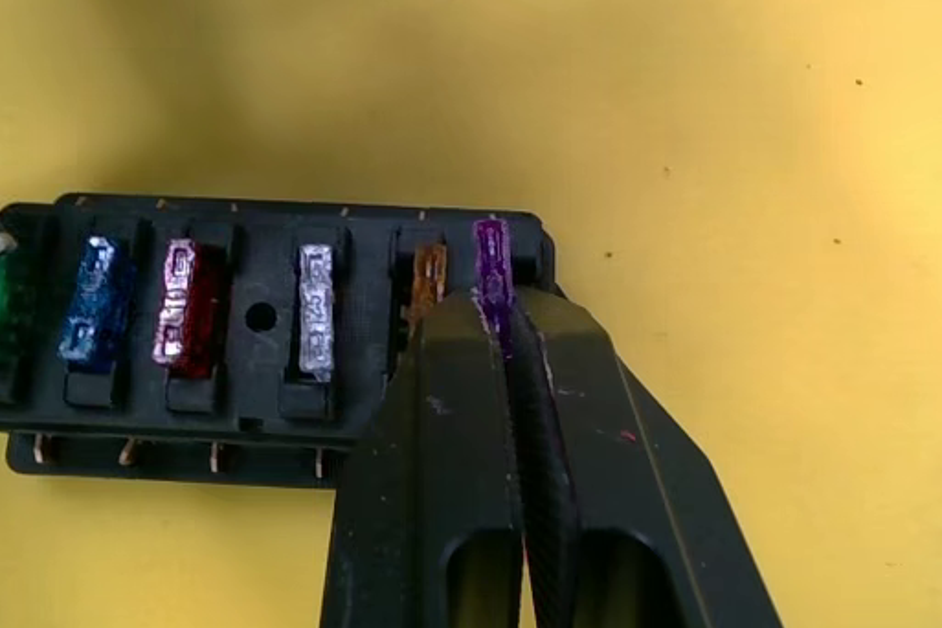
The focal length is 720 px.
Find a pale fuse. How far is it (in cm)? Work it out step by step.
Pixel: (316, 311)
Opposite edges: (315, 245), (315, 381)
Size in the image = 381 - 245 = 136 px
True size ~ 2.0 cm
Distance = focal length * true size / size in the image = 720 * 2.0 / 136 = 10.6 cm
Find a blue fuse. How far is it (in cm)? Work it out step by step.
Pixel: (92, 298)
Opposite edges: (81, 373), (117, 240)
Size in the image = sqrt((117 - 81)**2 + (373 - 240)**2) = 138 px
True size ~ 2.0 cm
Distance = focal length * true size / size in the image = 720 * 2.0 / 138 = 10.4 cm
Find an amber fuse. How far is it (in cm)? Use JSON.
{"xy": [426, 278], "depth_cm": 10.6}
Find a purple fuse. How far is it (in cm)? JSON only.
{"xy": [489, 263], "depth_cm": 10.1}
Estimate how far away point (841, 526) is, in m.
0.123
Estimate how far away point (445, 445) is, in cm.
6.4
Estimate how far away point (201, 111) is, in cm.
14.5
